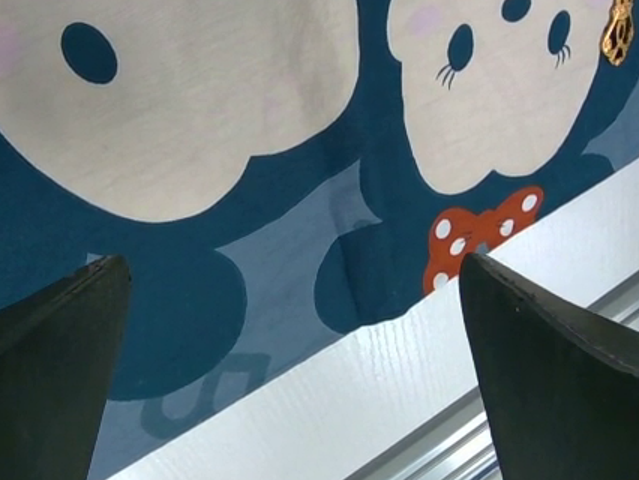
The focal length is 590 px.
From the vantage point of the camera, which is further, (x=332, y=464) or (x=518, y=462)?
(x=332, y=464)

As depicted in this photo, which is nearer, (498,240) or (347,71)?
(347,71)

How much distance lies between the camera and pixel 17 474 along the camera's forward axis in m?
0.092

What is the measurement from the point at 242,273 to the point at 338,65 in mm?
92

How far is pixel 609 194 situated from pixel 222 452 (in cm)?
26.5

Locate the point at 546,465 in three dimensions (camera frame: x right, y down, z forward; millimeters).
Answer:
(38, 38, 103)

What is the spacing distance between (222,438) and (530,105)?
0.218 meters

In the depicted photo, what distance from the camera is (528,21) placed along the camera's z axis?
0.834ft

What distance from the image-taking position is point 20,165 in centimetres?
17.5

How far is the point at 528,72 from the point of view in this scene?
27.0 cm

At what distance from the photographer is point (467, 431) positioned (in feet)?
1.342

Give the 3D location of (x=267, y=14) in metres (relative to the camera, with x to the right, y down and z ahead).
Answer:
(-0.017, -0.076, 0.191)

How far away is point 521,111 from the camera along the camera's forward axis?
11.00 inches

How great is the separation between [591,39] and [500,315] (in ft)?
0.705

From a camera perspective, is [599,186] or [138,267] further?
[599,186]

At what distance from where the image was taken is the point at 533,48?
0.264 m

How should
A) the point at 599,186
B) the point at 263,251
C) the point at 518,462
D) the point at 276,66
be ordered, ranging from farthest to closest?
the point at 599,186
the point at 263,251
the point at 276,66
the point at 518,462

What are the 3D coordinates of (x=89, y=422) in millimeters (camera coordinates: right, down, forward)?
(-48, 38, 123)

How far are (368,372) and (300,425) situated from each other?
0.045 m

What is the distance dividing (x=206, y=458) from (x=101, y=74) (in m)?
0.195

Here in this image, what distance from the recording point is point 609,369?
82 millimetres

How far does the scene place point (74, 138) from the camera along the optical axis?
0.180 m

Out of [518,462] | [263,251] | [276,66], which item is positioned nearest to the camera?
[518,462]
